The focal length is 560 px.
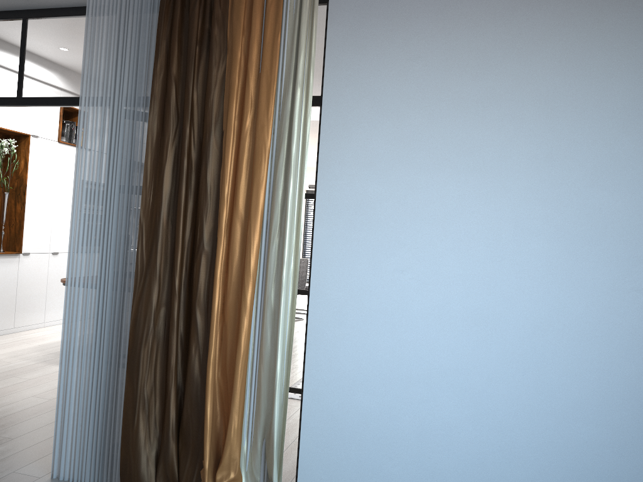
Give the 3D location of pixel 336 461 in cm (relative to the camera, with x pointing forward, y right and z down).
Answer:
(266, 7, 113)

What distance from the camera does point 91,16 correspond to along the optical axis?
10.1 ft

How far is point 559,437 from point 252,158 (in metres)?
1.88

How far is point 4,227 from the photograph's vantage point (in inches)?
256

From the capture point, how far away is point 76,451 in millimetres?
2975

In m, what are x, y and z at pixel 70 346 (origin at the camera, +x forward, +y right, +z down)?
(3.04, -1.37, 0.66)

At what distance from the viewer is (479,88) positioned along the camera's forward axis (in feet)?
8.35

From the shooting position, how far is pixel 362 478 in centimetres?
263

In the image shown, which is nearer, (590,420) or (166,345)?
(590,420)

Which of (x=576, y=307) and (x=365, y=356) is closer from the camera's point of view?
(x=576, y=307)

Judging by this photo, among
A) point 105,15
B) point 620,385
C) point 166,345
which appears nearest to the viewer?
point 620,385

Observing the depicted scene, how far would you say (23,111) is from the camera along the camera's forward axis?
6.61m

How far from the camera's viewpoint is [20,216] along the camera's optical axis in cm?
668

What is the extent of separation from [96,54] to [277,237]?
4.87ft

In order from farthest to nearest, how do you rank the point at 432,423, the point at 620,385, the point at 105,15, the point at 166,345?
the point at 105,15 → the point at 166,345 → the point at 432,423 → the point at 620,385

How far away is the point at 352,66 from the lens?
271cm

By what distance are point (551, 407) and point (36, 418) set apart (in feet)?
11.1

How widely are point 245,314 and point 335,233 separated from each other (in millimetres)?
574

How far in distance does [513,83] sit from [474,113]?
214mm

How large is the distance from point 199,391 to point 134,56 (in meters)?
1.80

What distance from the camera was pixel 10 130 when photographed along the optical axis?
640 centimetres

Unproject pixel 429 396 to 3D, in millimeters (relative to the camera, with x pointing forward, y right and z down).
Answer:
(2558, 498, 781)

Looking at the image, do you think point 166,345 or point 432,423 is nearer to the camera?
point 432,423
